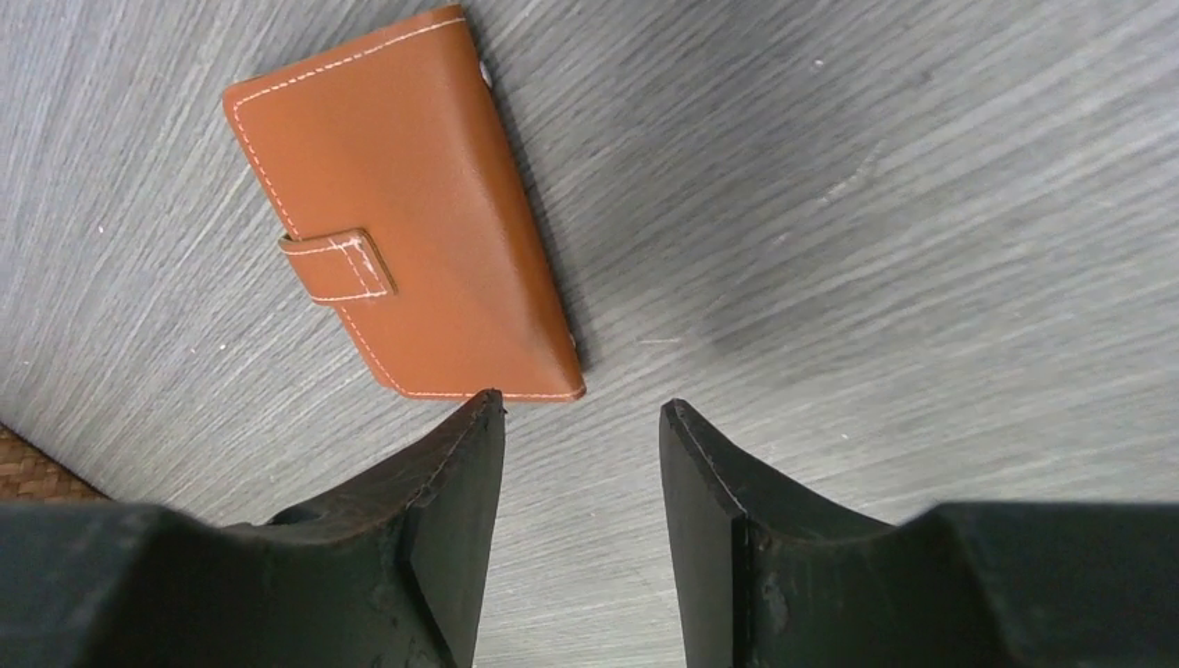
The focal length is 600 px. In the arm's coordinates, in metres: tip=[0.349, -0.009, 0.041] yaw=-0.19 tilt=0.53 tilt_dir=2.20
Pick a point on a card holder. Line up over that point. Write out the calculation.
Card holder: at (366, 125)
Going straight down, the gripper lands at: (622, 348)
Error right in the picture: about -0.062 m
Error up in the picture: about 0.059 m
Picture right, in the arm's axes = (cos(yaw), sin(yaw)) = (cos(-0.19), sin(-0.19)) = (0.982, -0.189)
Picture up, in the arm's axes = (-sin(yaw), cos(yaw)) = (0.189, 0.982)
Move = error right * picture right + error up * picture up = -0.062 * (0.982, -0.189) + 0.059 * (0.189, 0.982) = (-0.050, 0.070) m
Target = tip + move = (0.349, -0.009) + (-0.050, 0.070) = (0.299, 0.061) m
Length of the move = sqrt((-0.050)^2 + 0.070^2) = 0.086 m
Lined up already (within 0.02 m)? 0.086 >= 0.02, so no
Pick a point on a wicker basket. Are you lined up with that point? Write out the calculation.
Wicker basket: at (35, 480)
Going straight down, the gripper lands at: (622, 348)
Error right in the picture: about -0.375 m
Error up in the picture: about -0.177 m
Picture right, in the arm's axes = (cos(yaw), sin(yaw)) = (cos(-0.19), sin(-0.19)) = (0.982, -0.189)
Picture up, in the arm's axes = (-sin(yaw), cos(yaw)) = (0.189, 0.982)
Move = error right * picture right + error up * picture up = -0.375 * (0.982, -0.189) + (-0.177) * (0.189, 0.982) = (-0.402, -0.103) m
Target = tip + move = (0.349, -0.009) + (-0.402, -0.103) = (-0.053, -0.112) m
Length of the move = sqrt((-0.402)^2 + (-0.103)^2) = 0.415 m
Lined up (within 0.02 m)? 0.415 >= 0.02, so no
